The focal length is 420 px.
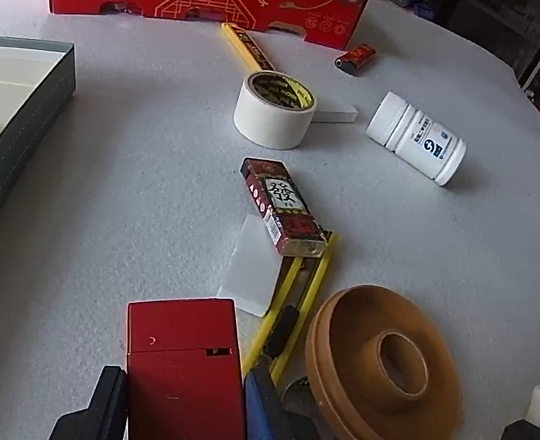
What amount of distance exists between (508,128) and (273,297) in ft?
1.358

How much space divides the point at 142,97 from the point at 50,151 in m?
0.077

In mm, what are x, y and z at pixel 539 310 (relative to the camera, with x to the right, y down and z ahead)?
(203, 56, 259)

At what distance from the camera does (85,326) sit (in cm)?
15.6

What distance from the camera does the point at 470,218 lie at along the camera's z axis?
11.44 inches

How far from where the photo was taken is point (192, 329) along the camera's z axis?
118mm

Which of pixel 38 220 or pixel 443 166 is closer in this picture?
pixel 38 220

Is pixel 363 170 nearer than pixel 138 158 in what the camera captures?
No

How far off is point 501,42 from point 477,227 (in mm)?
1512

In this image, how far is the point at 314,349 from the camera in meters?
0.155

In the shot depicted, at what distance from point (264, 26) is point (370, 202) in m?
0.216

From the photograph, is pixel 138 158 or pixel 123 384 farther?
pixel 138 158

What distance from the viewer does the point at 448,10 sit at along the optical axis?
4.198 feet

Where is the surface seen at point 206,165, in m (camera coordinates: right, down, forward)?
(-0.035, -0.031, 0.236)

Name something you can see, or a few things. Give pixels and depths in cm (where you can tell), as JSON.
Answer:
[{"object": "dark red pack", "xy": [279, 208], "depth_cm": 20.4}, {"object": "flat red box", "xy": [185, 403], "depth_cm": 10.6}, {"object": "white bottle", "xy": [416, 139], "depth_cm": 28.0}, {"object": "green-walled tray", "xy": [3, 176], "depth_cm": 17.3}, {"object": "brown ring dish", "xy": [387, 375]}, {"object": "tape roll", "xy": [274, 108], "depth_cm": 24.2}]

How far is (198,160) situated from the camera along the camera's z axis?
0.775 ft

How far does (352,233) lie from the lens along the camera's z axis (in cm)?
23.8

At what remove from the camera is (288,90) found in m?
0.276
